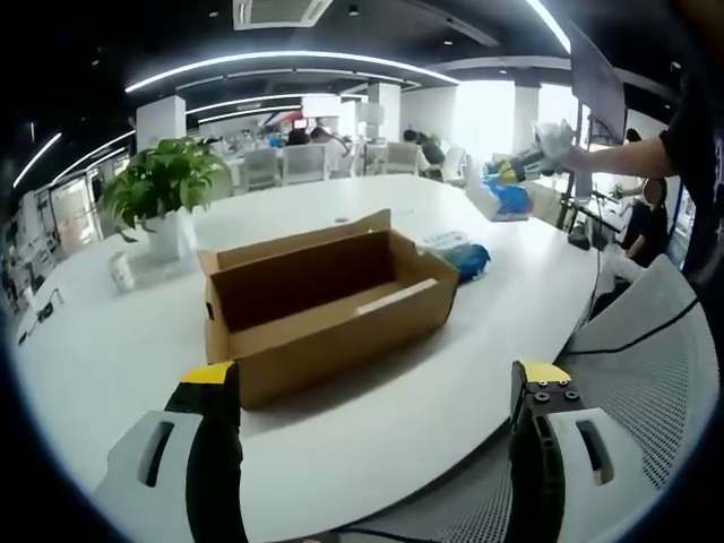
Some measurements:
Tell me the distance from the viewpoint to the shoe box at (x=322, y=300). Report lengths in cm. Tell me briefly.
Roughly 36.7 centimeters.
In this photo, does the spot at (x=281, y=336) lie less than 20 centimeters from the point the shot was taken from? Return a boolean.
False
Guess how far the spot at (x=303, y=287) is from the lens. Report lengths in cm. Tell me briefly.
34.5 centimeters, roughly.
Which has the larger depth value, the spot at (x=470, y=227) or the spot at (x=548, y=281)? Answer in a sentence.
The spot at (x=470, y=227), it's more distant.
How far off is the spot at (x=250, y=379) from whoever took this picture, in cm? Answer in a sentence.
The spot at (x=250, y=379) sits about 18.3 centimeters away.
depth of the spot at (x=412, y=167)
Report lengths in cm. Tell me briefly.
Roughly 304.7 centimeters.
